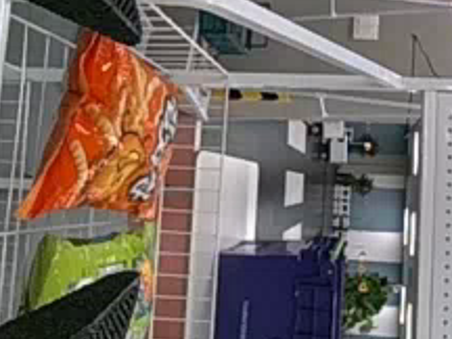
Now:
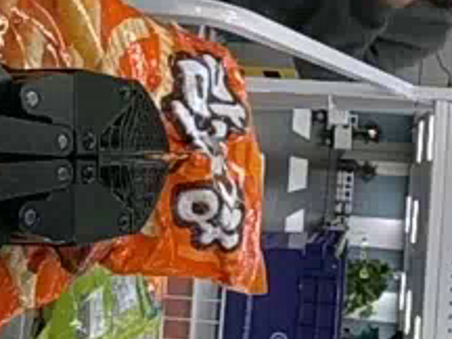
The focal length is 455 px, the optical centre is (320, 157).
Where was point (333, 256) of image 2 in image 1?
[329, 261]
